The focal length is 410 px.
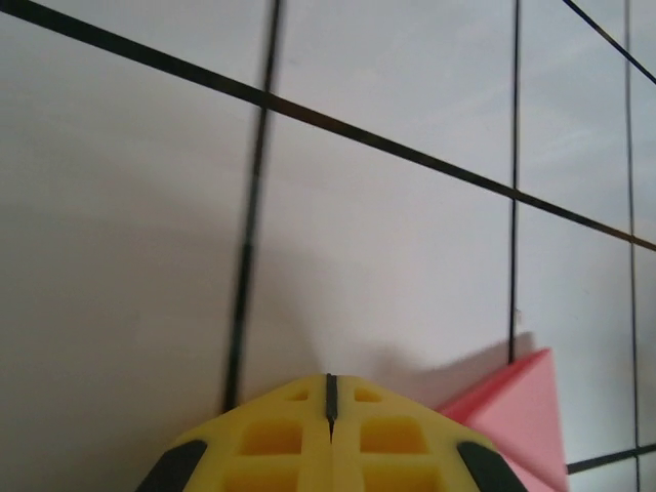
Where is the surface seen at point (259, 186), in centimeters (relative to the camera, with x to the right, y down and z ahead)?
(-1.5, -1.4, 9.4)

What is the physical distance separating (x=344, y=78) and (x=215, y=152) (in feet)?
0.143

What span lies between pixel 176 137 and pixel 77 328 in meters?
0.042

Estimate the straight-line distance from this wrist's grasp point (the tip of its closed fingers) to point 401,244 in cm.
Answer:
4.6

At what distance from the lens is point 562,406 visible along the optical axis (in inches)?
6.10

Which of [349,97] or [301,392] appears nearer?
[301,392]

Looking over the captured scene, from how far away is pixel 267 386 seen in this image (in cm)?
9.1

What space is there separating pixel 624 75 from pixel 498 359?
178mm

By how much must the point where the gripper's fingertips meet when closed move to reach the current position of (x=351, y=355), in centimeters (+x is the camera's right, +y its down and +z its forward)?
(0.5, -0.7, 1.0)

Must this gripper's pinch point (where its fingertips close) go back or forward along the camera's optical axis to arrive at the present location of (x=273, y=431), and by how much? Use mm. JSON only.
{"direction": "back", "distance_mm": 21}

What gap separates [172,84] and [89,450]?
0.238 ft

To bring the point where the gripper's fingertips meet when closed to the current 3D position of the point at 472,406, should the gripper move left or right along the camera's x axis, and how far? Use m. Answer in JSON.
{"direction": "right", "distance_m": 0.042}

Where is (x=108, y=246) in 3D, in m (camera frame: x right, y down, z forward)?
(-0.041, 0.000, 0.076)

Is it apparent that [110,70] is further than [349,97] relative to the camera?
No

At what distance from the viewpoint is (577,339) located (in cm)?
16.5

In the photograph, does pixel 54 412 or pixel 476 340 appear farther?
pixel 476 340

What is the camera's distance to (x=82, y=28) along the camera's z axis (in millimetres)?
76

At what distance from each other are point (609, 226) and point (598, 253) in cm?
1.9

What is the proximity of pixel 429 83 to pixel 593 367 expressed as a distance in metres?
0.137

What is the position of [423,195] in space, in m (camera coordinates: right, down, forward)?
(0.029, -0.016, 0.122)

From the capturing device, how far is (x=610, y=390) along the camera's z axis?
0.579 feet

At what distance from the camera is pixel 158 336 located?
7.9cm

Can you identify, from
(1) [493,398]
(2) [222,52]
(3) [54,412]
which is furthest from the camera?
(1) [493,398]

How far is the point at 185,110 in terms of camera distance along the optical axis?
8.5 cm

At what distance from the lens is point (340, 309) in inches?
4.06

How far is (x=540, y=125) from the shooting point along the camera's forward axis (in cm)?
16.2

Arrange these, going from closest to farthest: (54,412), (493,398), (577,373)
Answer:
(54,412) < (493,398) < (577,373)
